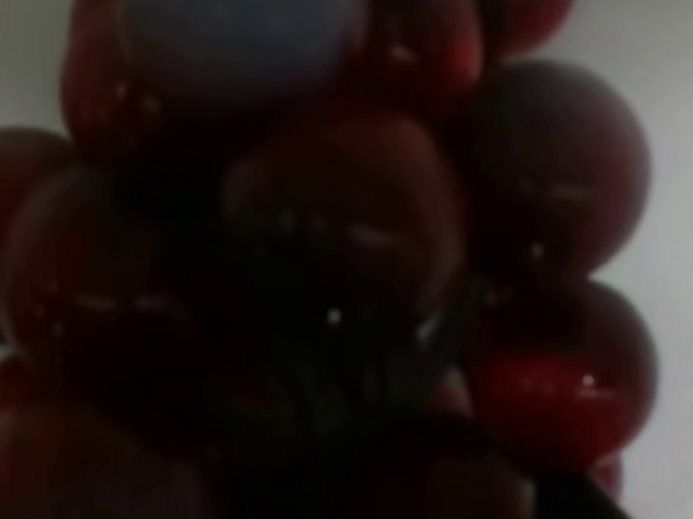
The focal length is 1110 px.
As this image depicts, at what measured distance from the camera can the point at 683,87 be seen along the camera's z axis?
149 millimetres

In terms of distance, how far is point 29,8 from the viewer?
0.161 metres

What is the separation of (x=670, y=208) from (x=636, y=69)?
2.1cm

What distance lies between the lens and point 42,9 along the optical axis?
161mm

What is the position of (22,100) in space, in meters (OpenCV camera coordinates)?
(-0.047, -0.023, 0.167)

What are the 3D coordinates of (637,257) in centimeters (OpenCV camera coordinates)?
(4.3, 0.0, 16.0)

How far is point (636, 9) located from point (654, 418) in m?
0.064

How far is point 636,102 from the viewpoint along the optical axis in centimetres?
15.1

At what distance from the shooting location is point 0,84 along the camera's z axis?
0.167 meters

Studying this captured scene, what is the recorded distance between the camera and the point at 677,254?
159 millimetres

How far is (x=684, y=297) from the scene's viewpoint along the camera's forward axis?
162 mm

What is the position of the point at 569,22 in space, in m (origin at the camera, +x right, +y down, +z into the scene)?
(0.030, -0.032, 0.148)

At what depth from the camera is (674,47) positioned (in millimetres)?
147

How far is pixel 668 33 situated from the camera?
0.481 feet
